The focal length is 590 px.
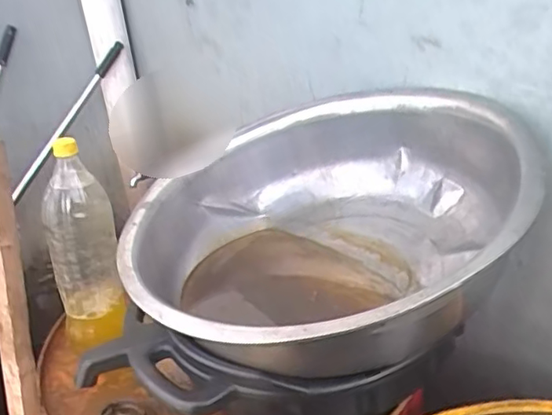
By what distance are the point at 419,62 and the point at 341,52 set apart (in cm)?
18.9

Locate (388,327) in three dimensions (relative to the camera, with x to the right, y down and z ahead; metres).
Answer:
(0.107, 0.115, 0.571)

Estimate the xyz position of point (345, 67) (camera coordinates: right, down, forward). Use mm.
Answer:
(127, -255, 1114)

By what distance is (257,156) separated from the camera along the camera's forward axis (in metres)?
0.979

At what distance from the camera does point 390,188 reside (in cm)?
98.0

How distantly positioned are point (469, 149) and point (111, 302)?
573mm

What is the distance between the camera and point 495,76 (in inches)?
32.62

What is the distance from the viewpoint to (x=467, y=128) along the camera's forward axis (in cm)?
85.5

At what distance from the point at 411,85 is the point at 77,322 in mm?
637

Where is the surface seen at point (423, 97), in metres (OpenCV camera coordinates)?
(0.222, -0.166, 0.924)

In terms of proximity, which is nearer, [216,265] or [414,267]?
[414,267]

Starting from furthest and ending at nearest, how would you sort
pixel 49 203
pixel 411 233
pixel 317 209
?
pixel 317 209 → pixel 411 233 → pixel 49 203

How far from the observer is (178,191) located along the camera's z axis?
0.904m

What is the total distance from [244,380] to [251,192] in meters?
0.402

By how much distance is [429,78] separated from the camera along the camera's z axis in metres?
0.929

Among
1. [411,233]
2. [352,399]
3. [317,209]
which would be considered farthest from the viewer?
[317,209]

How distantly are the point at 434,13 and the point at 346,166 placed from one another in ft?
0.862

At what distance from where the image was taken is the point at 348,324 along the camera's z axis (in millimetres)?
526

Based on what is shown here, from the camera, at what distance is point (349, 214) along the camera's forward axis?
38.19 inches

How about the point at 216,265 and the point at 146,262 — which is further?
the point at 216,265

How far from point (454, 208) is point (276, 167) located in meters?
0.287

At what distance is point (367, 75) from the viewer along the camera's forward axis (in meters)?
1.082

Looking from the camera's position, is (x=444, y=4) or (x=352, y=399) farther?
(x=444, y=4)
